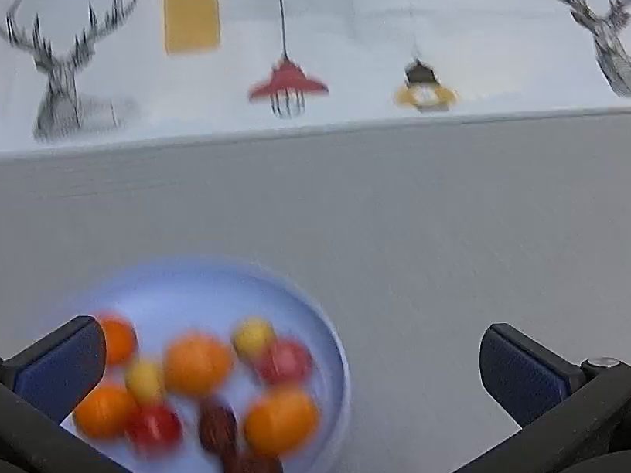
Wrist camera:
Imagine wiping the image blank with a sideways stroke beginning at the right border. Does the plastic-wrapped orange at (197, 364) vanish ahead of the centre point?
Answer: no
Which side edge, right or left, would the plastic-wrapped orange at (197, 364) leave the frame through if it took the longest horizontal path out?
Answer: right
